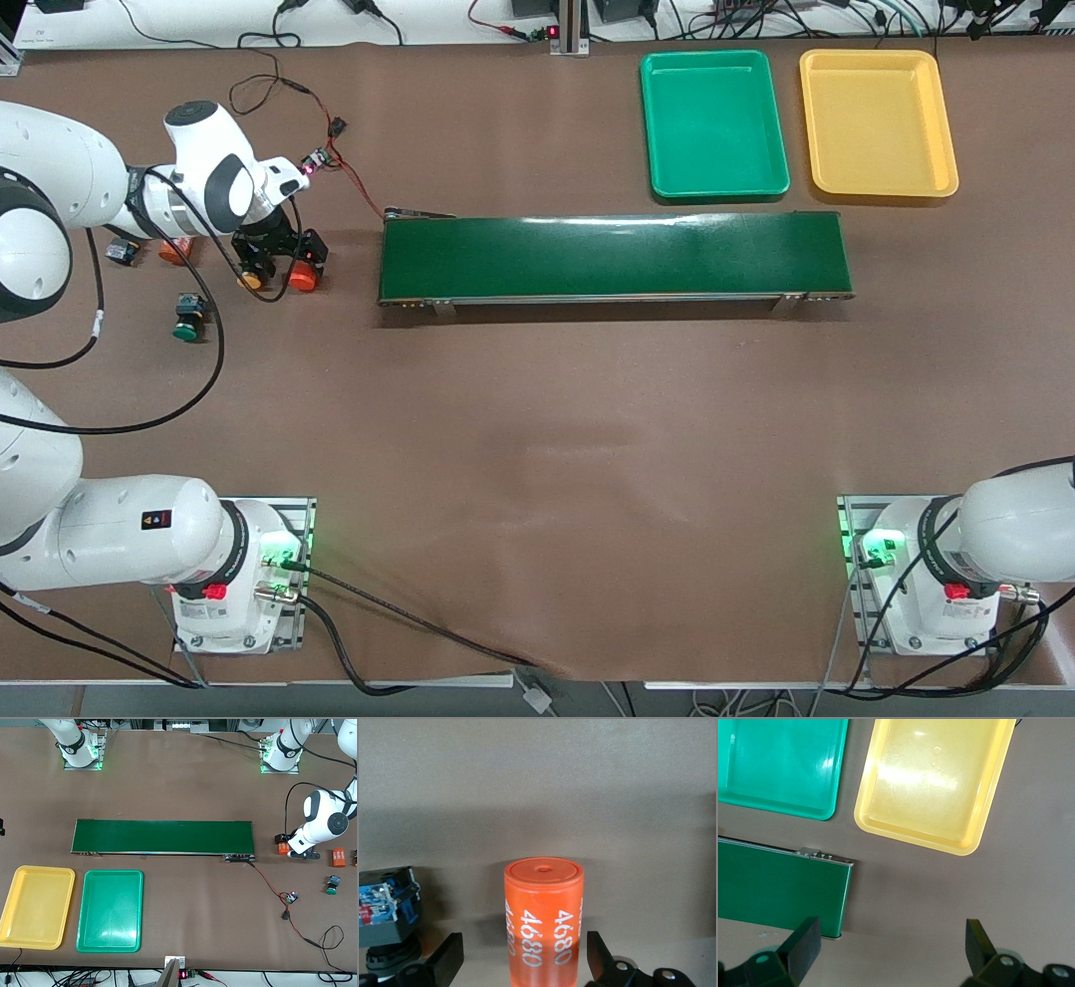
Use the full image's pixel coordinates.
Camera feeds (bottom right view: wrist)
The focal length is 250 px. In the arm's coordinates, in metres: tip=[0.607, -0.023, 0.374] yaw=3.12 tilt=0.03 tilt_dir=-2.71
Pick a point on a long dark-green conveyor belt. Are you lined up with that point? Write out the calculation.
Long dark-green conveyor belt: at (769, 884)
Going straight down, the gripper lands at: (901, 843)
Offset right in the image ≈ -0.253 m
Offset up in the image ≈ -0.063 m
Image right, in the arm's axes = (cos(yaw), sin(yaw)) = (cos(3.12), sin(3.12)) = (-1.000, 0.022)
Image up, in the arm's axes = (-sin(yaw), cos(yaw)) = (-0.022, -1.000)
Move = offset right × image right + offset up × image up = -0.253 × (-1.000, 0.022) + (-0.063) × (-0.022, -1.000) = (0.254, 0.057) m
Goal = tip + move = (0.607, -0.023) + (0.254, 0.057) = (0.861, 0.034) m
Length of the move = √(0.254² + 0.057²) = 0.260 m
Lined up (within 0.02 m)? 0.260 ≥ 0.02, so no
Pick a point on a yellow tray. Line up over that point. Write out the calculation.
Yellow tray: at (940, 766)
Going straight down, the gripper lands at: (901, 843)
Offset right in the image ≈ 0.084 m
Offset up in the image ≈ 0.161 m
Image right, in the arm's axes = (cos(yaw), sin(yaw)) = (cos(3.12), sin(3.12)) = (-1.000, 0.022)
Image up, in the arm's axes = (-sin(yaw), cos(yaw)) = (-0.022, -1.000)
Move = offset right × image right + offset up × image up = 0.084 × (-1.000, 0.022) + 0.161 × (-0.022, -1.000) = (-0.088, -0.159) m
Goal = tip + move = (0.607, -0.023) + (-0.088, -0.159) = (0.519, -0.182) m
Length of the move = √((-0.088)² + (-0.159)²) = 0.182 m
Lined up to begin with (within 0.02 m)? 0.182 ≥ 0.02, so no
